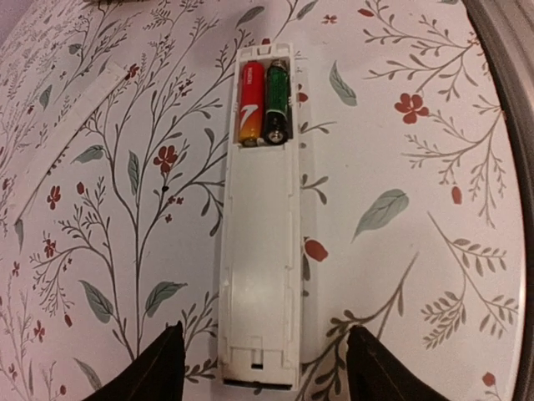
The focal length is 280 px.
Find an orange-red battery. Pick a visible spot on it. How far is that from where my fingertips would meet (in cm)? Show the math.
Where the fingertips would meet: at (265, 341), depth ≈ 9.4 cm
Orange-red battery: at (253, 79), depth ≈ 12.2 cm
Forward = object depth - fingertip depth = 12.2 - 9.4 = 2.8 cm
Right of the fingertips ≈ -0.6 cm
Down from the fingertips ≈ -10.5 cm
Total distance = √(forward² + right² + down²) = √(2.8² + (-0.6)² + (-10.5)²) = 10.9 cm
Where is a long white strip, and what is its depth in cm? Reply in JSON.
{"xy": [28, 181], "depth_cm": 17.3}
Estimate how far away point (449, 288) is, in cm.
9.9
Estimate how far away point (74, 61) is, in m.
0.209
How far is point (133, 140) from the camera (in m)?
0.156
